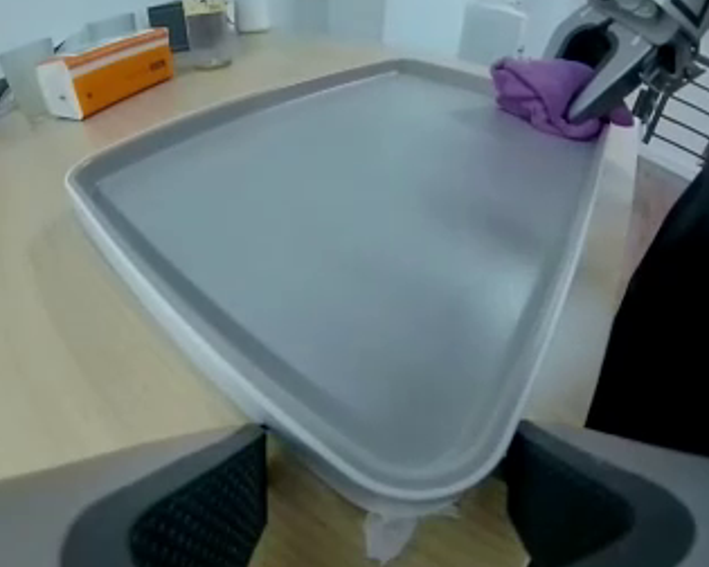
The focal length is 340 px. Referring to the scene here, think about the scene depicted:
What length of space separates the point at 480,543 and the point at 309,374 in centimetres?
7.6

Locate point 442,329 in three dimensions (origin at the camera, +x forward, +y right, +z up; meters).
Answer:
(0.126, 0.033, -0.018)

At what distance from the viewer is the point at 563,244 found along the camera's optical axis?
0.162m

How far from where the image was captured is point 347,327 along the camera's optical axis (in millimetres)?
126

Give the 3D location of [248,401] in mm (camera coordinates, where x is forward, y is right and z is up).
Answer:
(95, -31, -34)

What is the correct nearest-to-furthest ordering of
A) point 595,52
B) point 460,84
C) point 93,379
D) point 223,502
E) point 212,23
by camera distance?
point 223,502
point 93,379
point 595,52
point 460,84
point 212,23

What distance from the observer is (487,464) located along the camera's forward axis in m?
0.072

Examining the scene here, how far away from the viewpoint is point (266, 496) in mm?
92

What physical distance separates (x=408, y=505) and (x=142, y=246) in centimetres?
15.7

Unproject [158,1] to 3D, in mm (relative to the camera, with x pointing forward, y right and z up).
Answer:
(628, -503, 687)

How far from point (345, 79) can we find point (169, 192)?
236mm

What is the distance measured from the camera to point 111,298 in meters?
0.147

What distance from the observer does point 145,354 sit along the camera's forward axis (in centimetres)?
12.7

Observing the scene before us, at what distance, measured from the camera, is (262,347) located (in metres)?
0.119

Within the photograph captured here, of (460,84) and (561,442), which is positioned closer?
(561,442)

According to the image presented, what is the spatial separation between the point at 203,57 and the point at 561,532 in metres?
0.610

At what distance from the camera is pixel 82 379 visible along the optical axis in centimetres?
11.9

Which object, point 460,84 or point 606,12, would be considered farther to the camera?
point 460,84

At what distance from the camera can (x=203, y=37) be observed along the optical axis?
410 millimetres

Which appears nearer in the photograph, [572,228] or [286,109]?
[572,228]

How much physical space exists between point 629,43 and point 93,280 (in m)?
0.418

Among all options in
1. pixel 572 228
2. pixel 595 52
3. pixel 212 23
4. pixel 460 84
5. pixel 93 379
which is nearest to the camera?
pixel 93 379

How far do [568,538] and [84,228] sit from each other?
26.5cm
